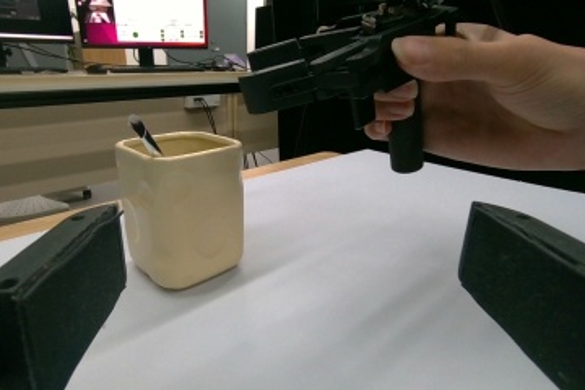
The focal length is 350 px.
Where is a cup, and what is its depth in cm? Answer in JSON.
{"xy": [179, 213], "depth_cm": 24.8}
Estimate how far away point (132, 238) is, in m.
0.291
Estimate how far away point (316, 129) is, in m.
1.411
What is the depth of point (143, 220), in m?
0.260
